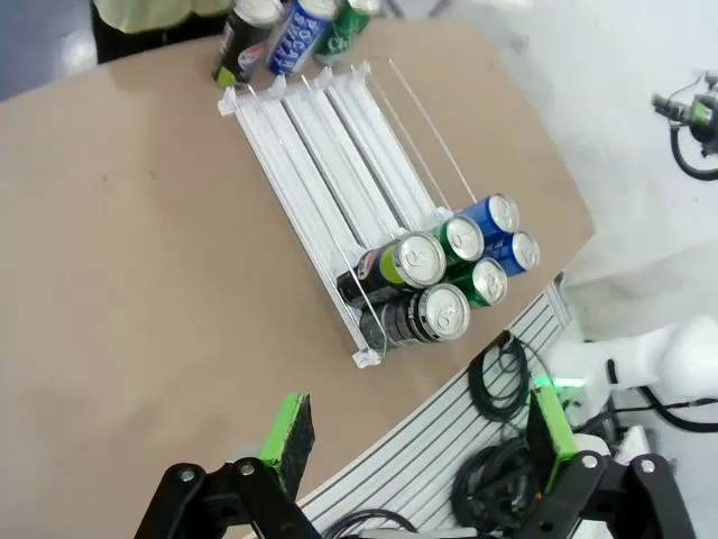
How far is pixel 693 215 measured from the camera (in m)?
1.242

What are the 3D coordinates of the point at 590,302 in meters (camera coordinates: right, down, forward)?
(1.201, 0.146, 1.854)

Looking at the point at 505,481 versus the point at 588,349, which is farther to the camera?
the point at 588,349

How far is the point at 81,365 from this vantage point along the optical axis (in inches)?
13.42

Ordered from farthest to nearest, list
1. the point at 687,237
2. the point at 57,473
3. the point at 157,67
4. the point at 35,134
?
1. the point at 687,237
2. the point at 157,67
3. the point at 35,134
4. the point at 57,473

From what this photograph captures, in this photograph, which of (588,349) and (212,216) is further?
(588,349)

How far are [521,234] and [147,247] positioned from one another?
0.434 meters

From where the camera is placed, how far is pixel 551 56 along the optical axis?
1.495 metres

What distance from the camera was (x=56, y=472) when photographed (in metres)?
0.299

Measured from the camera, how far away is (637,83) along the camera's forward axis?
123.6 cm

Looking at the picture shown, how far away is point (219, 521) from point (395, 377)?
16.72 inches

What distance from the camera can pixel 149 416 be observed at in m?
0.363

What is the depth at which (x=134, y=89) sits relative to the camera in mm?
423

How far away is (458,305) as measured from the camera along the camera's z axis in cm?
38.6

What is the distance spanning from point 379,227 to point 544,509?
0.476 metres

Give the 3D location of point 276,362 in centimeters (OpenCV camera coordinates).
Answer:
(-9.0, 9.8, 44.0)

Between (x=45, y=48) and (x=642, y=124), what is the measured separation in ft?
8.159

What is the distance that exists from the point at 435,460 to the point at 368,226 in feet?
1.444

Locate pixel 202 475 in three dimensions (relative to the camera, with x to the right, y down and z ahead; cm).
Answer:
(-4.1, 5.3, 9.3)

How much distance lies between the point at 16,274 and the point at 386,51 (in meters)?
0.652

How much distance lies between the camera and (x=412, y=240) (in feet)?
1.245

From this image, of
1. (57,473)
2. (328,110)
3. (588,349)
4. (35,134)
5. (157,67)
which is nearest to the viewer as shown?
(57,473)

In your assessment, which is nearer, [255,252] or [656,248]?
[255,252]
